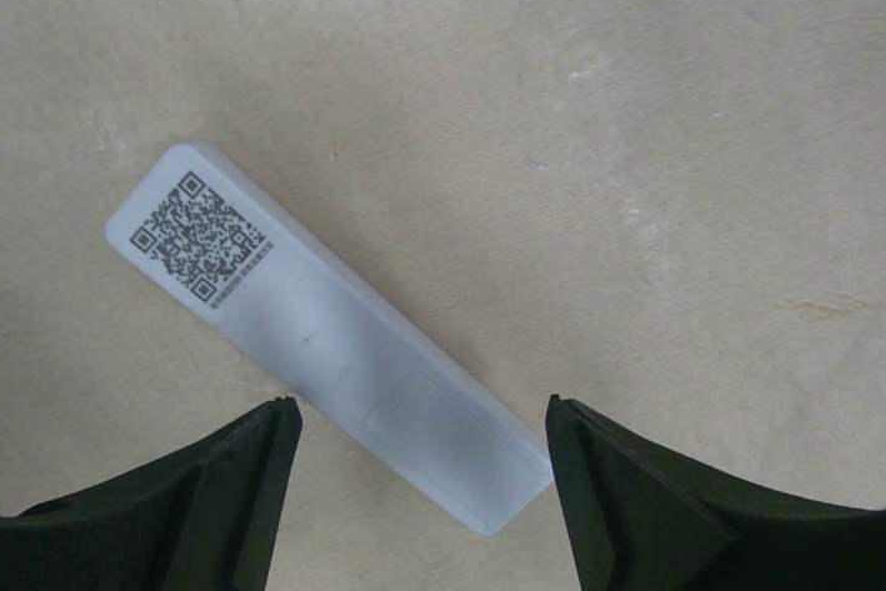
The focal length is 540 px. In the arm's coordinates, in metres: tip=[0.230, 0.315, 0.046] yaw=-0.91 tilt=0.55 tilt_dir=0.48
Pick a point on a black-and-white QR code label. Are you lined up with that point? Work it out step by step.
Black-and-white QR code label: pixel (195, 235)
Going straight down, the gripper lands at: (418, 378)
Error right in the image ≈ -0.057 m
Error up in the image ≈ 0.043 m
Image right, in the arm's axes = (cos(yaw), sin(yaw)) = (cos(-0.91), sin(-0.91)) = (0.614, -0.790)
Image up, in the arm's axes = (-sin(yaw), cos(yaw)) = (0.790, 0.614)
Move = error right · image right + error up · image up = -0.057 · (0.614, -0.790) + 0.043 · (0.790, 0.614) = (-0.001, 0.071) m
New position = tip + move = (0.230, 0.315) + (-0.001, 0.071) = (0.229, 0.386) m
Distance to move = √((-0.001)² + 0.071²) = 0.071 m
Lined up (within 0.02 m)? 0.071 ≥ 0.02, so no
